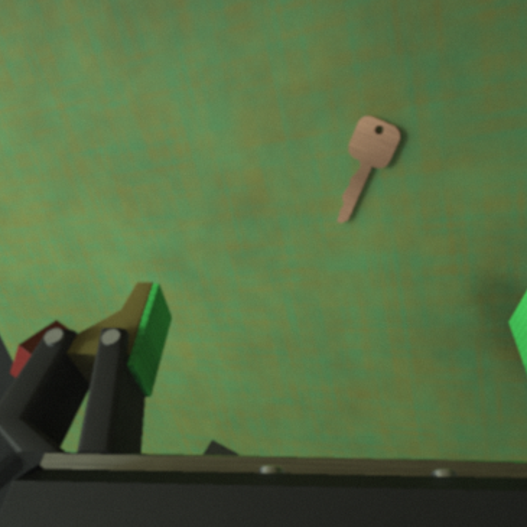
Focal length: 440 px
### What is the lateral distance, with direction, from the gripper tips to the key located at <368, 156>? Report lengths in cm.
Right 1.7cm

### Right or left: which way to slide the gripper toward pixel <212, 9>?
Left

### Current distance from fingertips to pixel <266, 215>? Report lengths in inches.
Approx. 4.3in

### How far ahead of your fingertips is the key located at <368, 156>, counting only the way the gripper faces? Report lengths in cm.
Approx. 8.8cm

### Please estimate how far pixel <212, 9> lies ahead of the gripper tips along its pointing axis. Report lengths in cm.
Approx. 13.6cm

